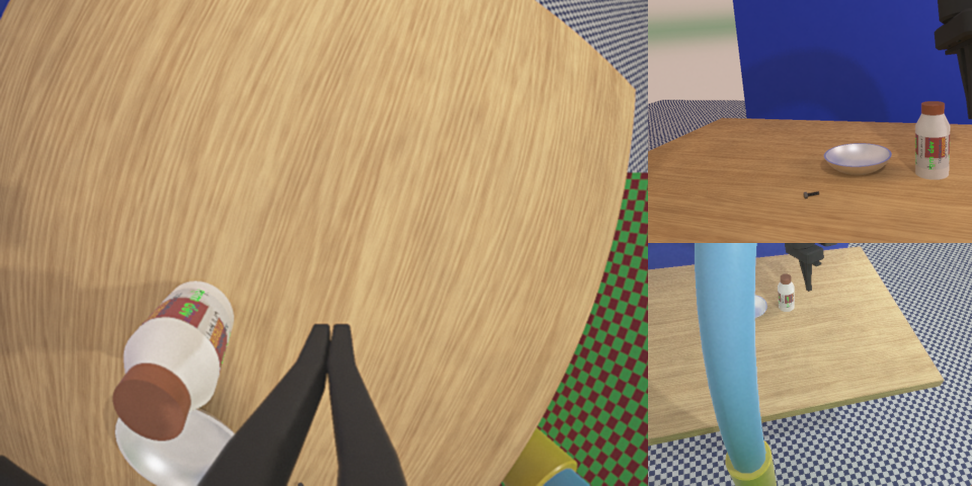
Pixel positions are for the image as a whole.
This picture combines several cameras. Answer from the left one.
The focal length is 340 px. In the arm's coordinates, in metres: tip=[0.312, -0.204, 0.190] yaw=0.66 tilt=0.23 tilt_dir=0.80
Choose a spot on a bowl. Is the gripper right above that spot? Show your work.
Bowl: pixel (175, 454)
Going straight down, the gripper lands at: (307, 270)
Gap right in the image ≈ -0.117 m
Gap up in the image ≈ -0.149 m
Image right, in the arm's axes = (cos(yaw), sin(yaw)) = (cos(0.66), sin(0.66)) = (0.790, 0.613)
Image up, in the arm's axes = (-sin(yaw), cos(yaw)) = (-0.613, 0.790)
Move = gap right × image right + gap up × image up = -0.117 × (0.790, 0.613) + (-0.149) × (-0.613, 0.790) = (-0.001, -0.189) m
New position = tip + move = (0.312, -0.204) + (-0.001, -0.189) = (0.311, -0.393) m
Distance to move = √((-0.001)² + (-0.189)²) = 0.189 m
Lined up (within 0.02 m)? 0.189 ≥ 0.02, so no
